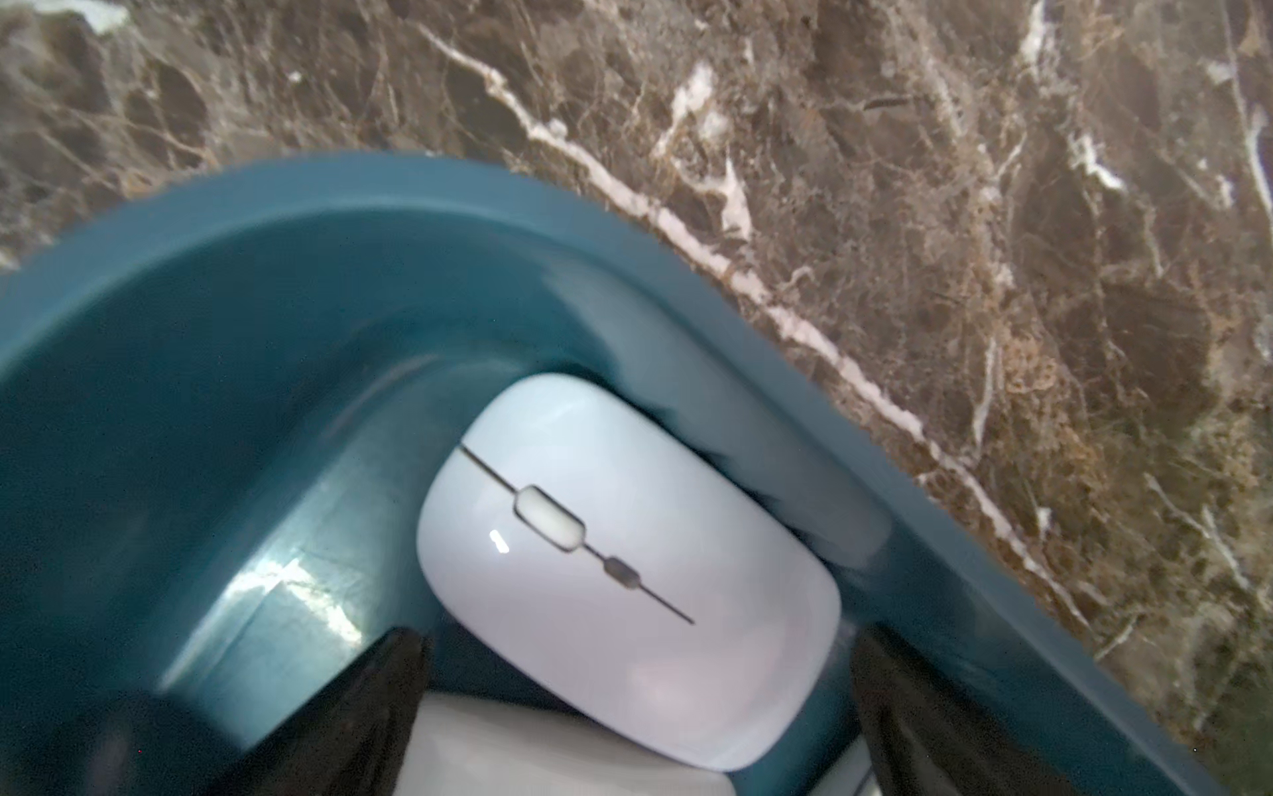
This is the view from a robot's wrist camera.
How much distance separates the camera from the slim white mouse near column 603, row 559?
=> Roughly 9.3 cm.
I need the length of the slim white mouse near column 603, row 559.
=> I'd say 9.9 cm.
